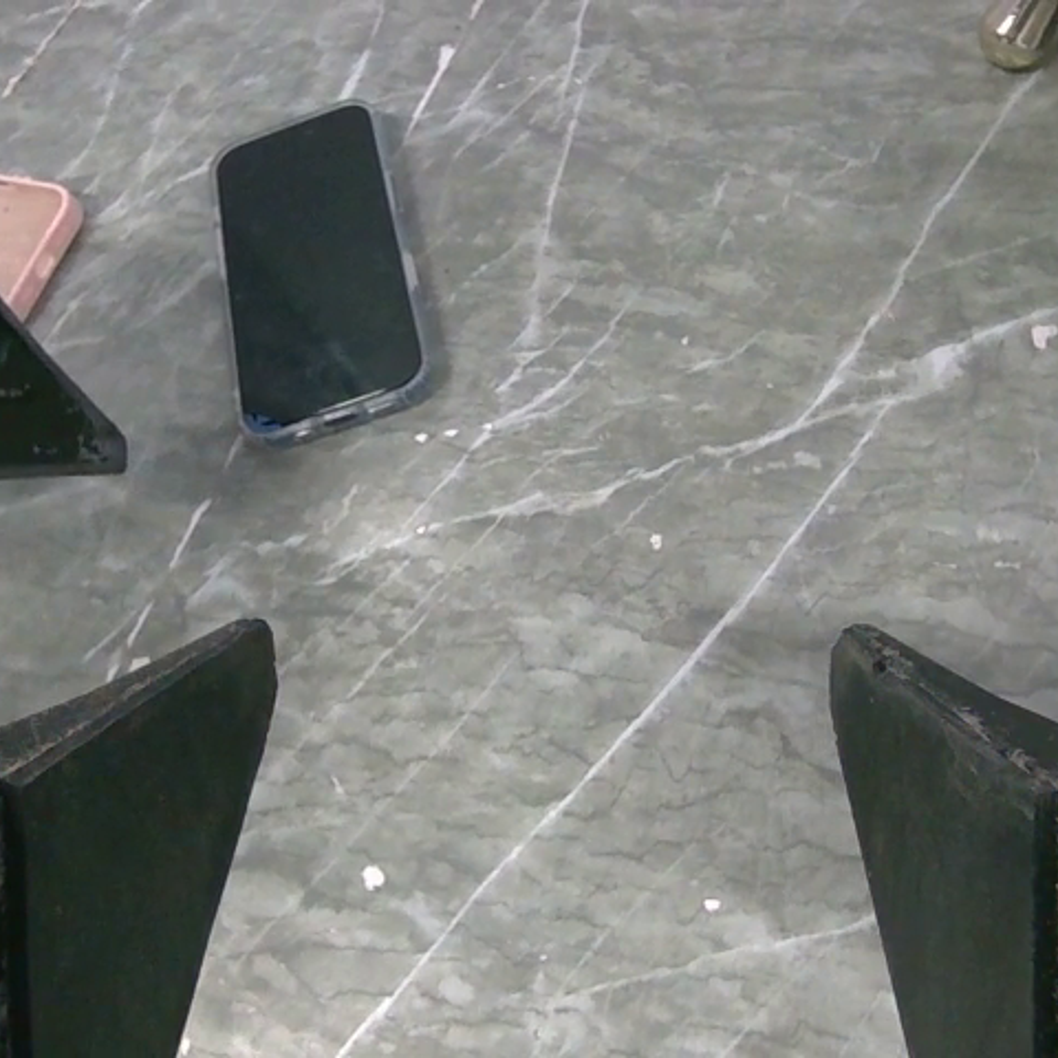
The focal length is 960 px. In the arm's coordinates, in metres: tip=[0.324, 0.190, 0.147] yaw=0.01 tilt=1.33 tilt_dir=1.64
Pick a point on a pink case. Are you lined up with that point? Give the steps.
Pink case: at (16, 214)
Going straight down, the gripper lands at: (671, 800)
Gap right in the image ≈ -0.280 m
Gap up in the image ≈ 0.257 m
Image right, in the arm's axes = (cos(yaw), sin(yaw)) = (cos(0.01), sin(0.01)) = (1.000, 0.010)
Image up, in the arm's axes = (-sin(yaw), cos(yaw)) = (-0.010, 1.000)
Move = gap right · image right + gap up · image up = -0.280 · (1.000, 0.010) + 0.257 · (-0.010, 1.000) = (-0.283, 0.254) m
Goal = tip + move = (0.324, 0.190) + (-0.283, 0.254) = (0.041, 0.444) m
Length of the move = √((-0.283)² + 0.254²) = 0.380 m
Lined up (within 0.02 m)? 0.380 ≥ 0.02, so no
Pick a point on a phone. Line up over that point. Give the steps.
Phone: at (327, 325)
Going straight down, the gripper lands at: (671, 800)
Gap right in the image ≈ -0.120 m
Gap up in the image ≈ 0.171 m
Image right, in the arm's axes = (cos(yaw), sin(yaw)) = (cos(0.01), sin(0.01)) = (1.000, 0.010)
Image up, in the arm's axes = (-sin(yaw), cos(yaw)) = (-0.010, 1.000)
Move = gap right · image right + gap up · image up = -0.120 · (1.000, 0.010) + 0.171 · (-0.010, 1.000) = (-0.122, 0.170) m
Goal = tip + move = (0.324, 0.190) + (-0.122, 0.170) = (0.202, 0.360) m
Length of the move = √((-0.122)² + 0.170²) = 0.209 m
Lined up before moving (within 0.02 m)? 0.209 ≥ 0.02, so no
